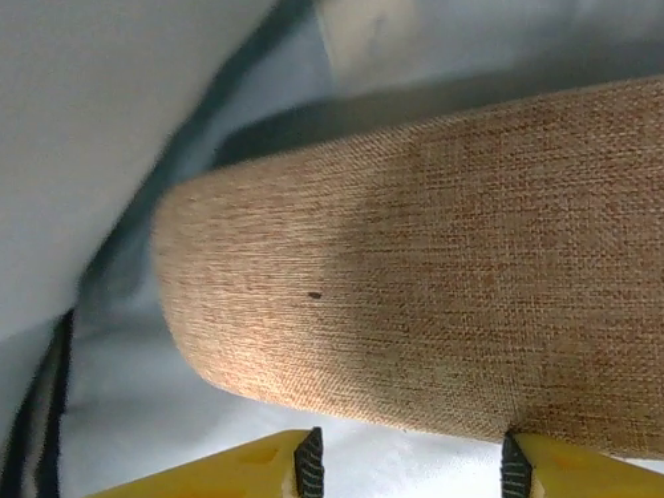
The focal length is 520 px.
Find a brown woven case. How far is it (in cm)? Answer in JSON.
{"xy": [590, 267], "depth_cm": 8.3}
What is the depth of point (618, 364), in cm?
8.1
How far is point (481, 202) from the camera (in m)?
0.09
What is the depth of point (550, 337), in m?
0.09
